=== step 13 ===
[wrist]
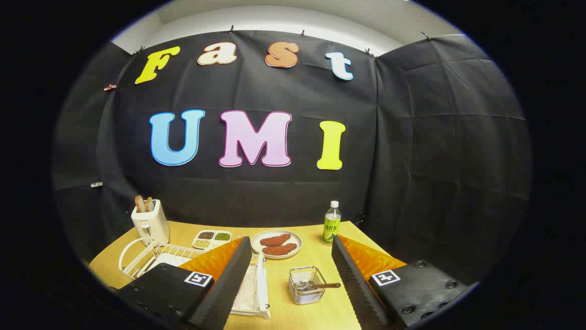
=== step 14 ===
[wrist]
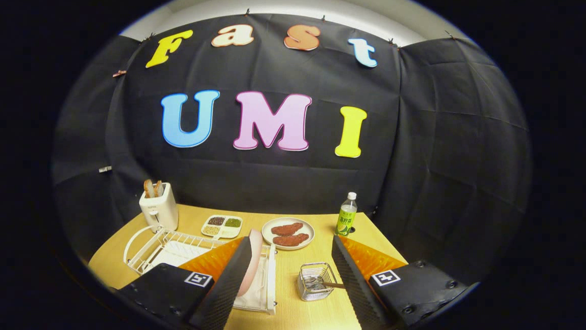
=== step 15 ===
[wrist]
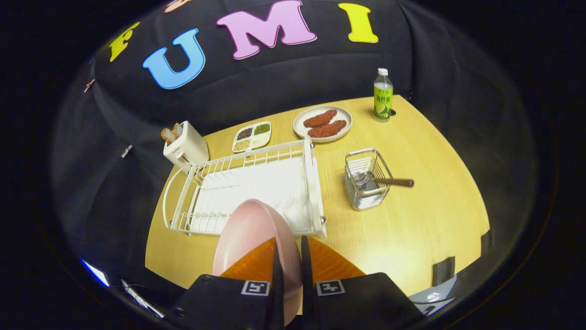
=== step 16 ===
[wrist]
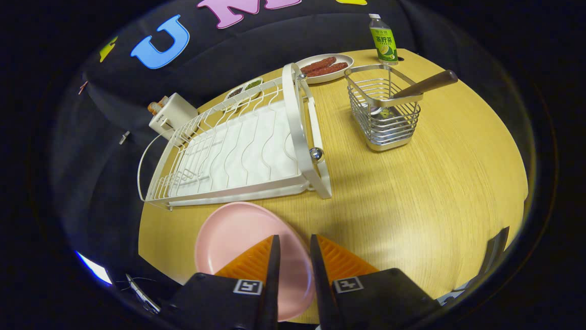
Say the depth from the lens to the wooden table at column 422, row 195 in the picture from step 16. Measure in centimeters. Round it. about 15 cm
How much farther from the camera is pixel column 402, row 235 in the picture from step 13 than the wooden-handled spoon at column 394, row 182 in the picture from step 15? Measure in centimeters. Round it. 53 cm
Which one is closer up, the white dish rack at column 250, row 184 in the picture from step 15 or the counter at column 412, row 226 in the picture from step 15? the counter
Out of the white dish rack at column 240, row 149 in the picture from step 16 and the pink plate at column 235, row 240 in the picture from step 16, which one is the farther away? the white dish rack
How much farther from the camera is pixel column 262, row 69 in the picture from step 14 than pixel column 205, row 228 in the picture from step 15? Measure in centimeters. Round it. 24 cm
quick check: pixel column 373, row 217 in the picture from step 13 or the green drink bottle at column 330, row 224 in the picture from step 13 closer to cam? the green drink bottle at column 330, row 224 in the picture from step 13
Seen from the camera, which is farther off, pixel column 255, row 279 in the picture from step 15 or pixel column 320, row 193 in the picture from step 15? pixel column 320, row 193 in the picture from step 15
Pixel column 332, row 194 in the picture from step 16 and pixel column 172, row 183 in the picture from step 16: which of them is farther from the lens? pixel column 172, row 183 in the picture from step 16
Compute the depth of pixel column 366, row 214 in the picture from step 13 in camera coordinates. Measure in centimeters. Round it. about 104 cm
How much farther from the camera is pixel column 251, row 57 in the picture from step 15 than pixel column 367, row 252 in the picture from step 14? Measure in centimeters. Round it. 42 cm
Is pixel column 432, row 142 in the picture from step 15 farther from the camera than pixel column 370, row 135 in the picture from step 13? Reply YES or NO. NO
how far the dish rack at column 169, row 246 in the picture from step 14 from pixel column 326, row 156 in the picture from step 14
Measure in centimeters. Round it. about 82 cm
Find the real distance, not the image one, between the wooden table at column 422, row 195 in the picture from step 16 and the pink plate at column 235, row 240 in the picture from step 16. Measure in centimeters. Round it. about 26 cm
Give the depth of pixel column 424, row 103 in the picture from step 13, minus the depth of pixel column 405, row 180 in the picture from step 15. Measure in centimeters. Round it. 47 cm
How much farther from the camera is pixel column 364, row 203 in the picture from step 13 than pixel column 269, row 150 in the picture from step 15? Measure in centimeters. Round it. 56 cm
